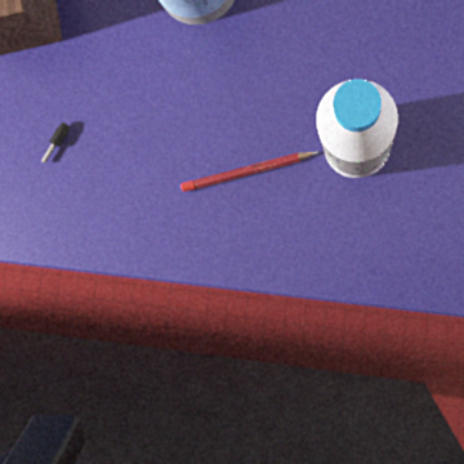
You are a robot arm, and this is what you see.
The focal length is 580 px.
The hand is nearer to either the bottle seen at (357, 126) or the pencil seen at (245, 170), and that one is the bottle.
Relative to the fingertips, the closer of the spot at pixel (313, 236) and the spot at pixel (48, 254) is the spot at pixel (313, 236).
The off-center distance of the plug seen at (57, 139) from the gripper centerline is 219mm left.
